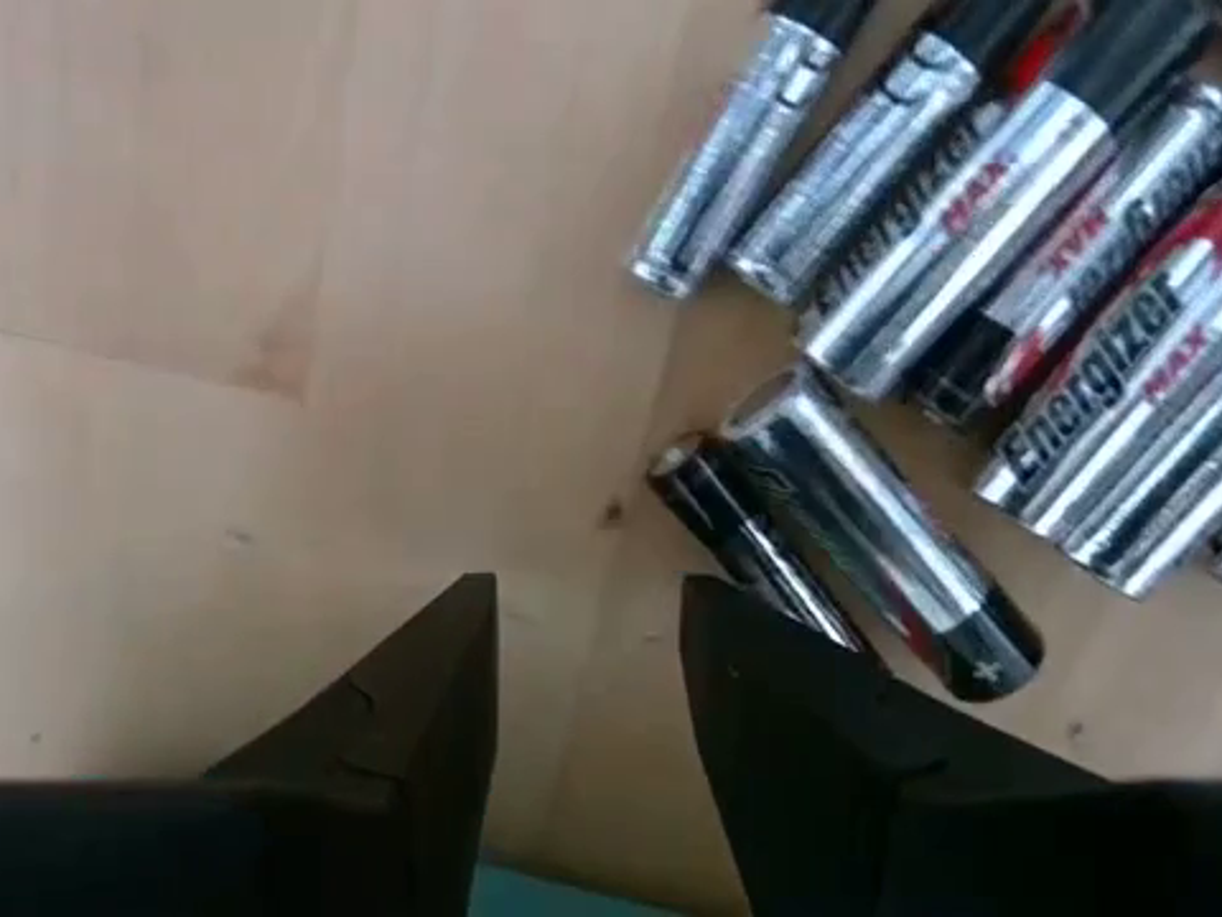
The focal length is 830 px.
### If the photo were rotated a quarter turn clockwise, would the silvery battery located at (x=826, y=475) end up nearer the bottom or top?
bottom

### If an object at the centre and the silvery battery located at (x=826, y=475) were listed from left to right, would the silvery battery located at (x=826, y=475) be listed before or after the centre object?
after

